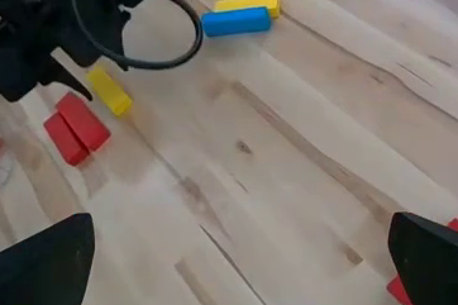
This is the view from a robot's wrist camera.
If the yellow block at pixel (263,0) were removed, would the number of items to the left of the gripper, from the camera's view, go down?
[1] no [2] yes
[1]
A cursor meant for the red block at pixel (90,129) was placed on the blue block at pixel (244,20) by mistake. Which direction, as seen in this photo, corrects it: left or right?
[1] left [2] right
[1]
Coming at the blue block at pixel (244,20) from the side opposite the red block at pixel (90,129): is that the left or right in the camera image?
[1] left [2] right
[2]
